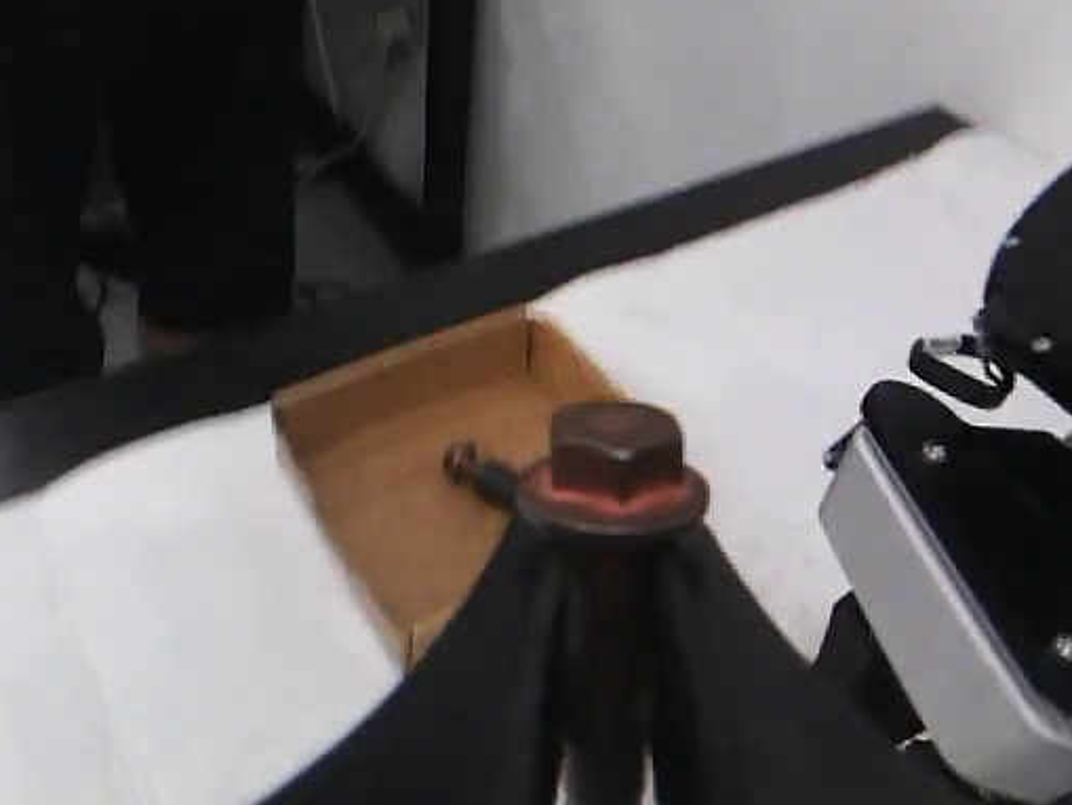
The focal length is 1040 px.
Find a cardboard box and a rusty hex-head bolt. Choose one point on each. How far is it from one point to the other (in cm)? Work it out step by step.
Cardboard box: pixel (392, 479), depth ≈ 54.0 cm
Rusty hex-head bolt: pixel (607, 479), depth ≈ 10.1 cm
Difference across the image ≈ 12.7 cm
Depth difference = 54.0 - 10.1 = 43.9 cm
Total distance = sqrt(difference across the image^2 + depth difference^2) = sqrt(12.7^2 + 43.9^2) = 45.7 cm
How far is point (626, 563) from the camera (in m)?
0.099
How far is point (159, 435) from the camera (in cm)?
55.5
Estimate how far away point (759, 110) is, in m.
1.151
